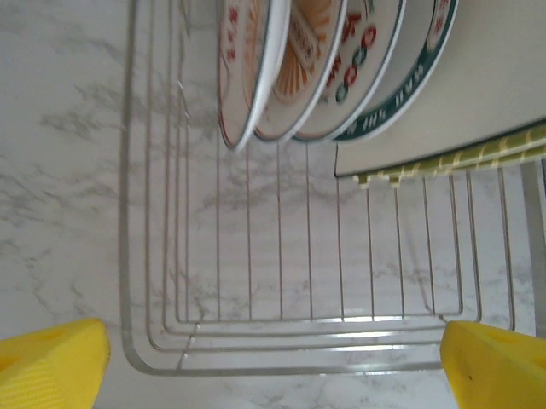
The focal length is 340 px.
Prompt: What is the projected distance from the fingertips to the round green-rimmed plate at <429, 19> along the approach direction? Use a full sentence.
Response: The along-axis distance from the fingertips to the round green-rimmed plate at <429, 19> works out to 7.8 inches.

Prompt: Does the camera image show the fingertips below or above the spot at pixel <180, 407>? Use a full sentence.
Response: In the camera image, the fingertips are above the spot at pixel <180, 407>.

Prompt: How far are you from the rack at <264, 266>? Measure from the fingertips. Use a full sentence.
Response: The gap between the jaw tips and the rack is about 10.2 inches.

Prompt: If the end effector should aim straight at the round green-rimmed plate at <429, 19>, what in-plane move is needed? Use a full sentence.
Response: To center the round green-rimmed plate at <429, 19> on the tool axis, the gripper moves 4.2 inches right and 3.7 inches up.

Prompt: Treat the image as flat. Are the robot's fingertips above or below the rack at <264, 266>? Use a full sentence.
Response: In the image, the robot's fingertips are below the rack at <264, 266>.

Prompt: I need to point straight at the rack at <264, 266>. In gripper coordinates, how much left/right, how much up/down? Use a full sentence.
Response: It's 0.4 inches left and 5.2 inches down in the gripper's frame.

